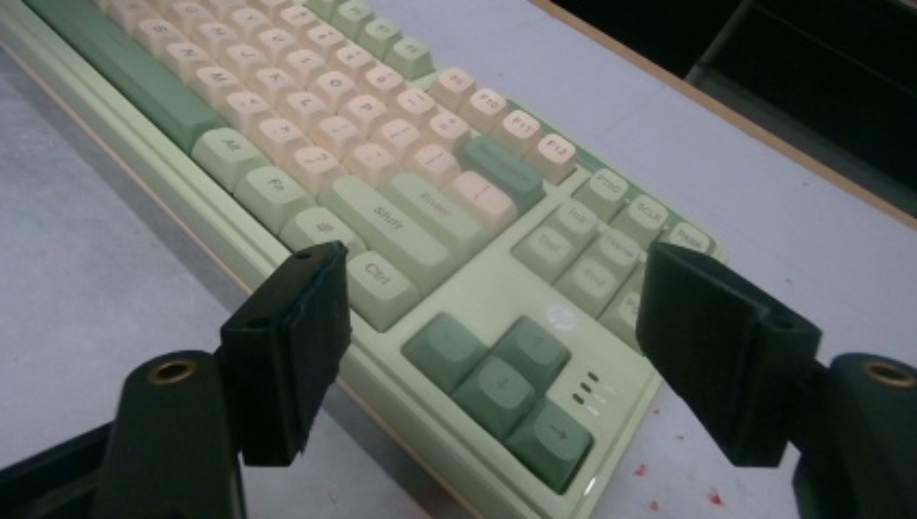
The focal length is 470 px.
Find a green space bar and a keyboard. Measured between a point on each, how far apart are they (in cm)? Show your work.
Green space bar: pixel (169, 104), depth ≈ 16.3 cm
Keyboard: pixel (284, 115), depth ≈ 18.1 cm
Gap across the image ≈ 3.3 cm
Depth gap = 18.1 − 16.3 = 1.8 cm
Total distance = √(gap across the image² + depth gap²) = √(3.3² + 1.8²) = 3.8 cm
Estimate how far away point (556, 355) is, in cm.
14.1
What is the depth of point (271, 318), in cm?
6.8
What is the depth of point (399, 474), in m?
0.134
